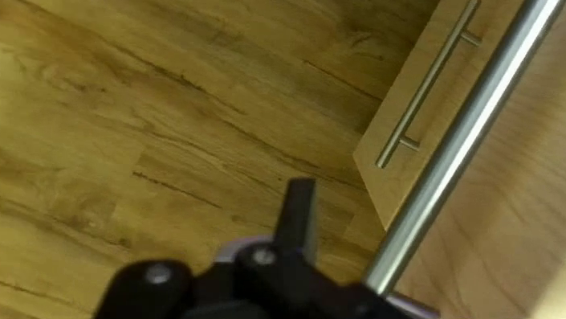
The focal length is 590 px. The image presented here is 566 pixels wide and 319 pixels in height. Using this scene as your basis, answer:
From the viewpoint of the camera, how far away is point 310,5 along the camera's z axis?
3.035 feet

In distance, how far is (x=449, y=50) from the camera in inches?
23.58

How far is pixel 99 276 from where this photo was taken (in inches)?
41.46

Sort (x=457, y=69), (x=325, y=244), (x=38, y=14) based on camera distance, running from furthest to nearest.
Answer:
(x=325, y=244) → (x=38, y=14) → (x=457, y=69)

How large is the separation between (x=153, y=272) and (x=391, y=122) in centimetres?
68.7

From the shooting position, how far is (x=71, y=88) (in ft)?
3.16

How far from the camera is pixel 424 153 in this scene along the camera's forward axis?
1.952 feet

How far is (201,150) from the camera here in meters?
0.99

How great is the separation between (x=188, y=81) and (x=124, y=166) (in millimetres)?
173

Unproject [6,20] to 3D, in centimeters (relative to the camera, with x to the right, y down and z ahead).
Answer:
(-40.0, -20.6, 93.2)

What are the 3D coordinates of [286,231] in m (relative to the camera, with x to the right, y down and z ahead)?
(0.001, 0.015, 0.130)

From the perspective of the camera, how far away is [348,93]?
0.97 metres

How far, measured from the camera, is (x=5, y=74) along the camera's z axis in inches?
37.58

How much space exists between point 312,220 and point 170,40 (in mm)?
847

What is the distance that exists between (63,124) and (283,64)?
0.35 m

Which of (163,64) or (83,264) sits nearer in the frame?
(163,64)

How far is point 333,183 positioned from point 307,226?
883mm

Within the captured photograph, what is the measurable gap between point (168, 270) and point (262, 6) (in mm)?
854

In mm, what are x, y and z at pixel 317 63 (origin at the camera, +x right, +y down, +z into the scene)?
(56, -155, 952)

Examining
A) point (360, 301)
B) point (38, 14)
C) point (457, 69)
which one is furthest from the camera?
point (38, 14)

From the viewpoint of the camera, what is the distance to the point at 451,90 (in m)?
0.60

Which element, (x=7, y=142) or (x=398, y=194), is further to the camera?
(x=7, y=142)

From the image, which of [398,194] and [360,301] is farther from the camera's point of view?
[398,194]
